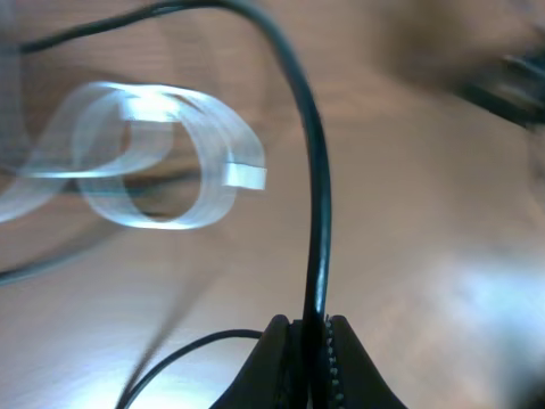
Prompt: What's the length of the vector from the surface at (502, 181) to the surface at (373, 246)? No need to be exact.
Response: about 25 cm

Prompt: From where this photo was taken, how far away is the surface at (502, 181)? No need to be exact.
Response: about 45 cm

Prompt: Let me know the depth of the surface at (373, 246). No need to be exact.
Response: about 33 cm

Prompt: Estimate the camera's range to the surface at (33, 239). No need to be exact.
Response: about 22 cm

Prompt: Depth to the surface at (60, 80), please. No need to be exact.
Response: about 24 cm

Prompt: is the camera less than 11 cm away from the surface at (81, 19)
Reply YES or NO.
Response: NO

